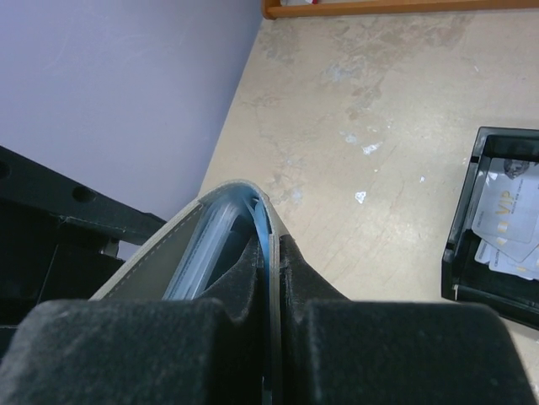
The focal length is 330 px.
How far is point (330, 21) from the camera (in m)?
0.559
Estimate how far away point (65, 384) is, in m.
0.030
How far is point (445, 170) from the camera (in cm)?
41.1
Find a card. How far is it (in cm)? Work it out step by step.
Position in the image: (508, 208)
Endpoints: (502, 237), (516, 160)
Size in pixels = sqrt((516 - 502)^2 + (237 - 160)^2) = 78 px
True size ≈ 8.5 cm
Distance from the camera = focal length * true size / size in pixels = 330 * 8.5 / 78 = 36.0 cm
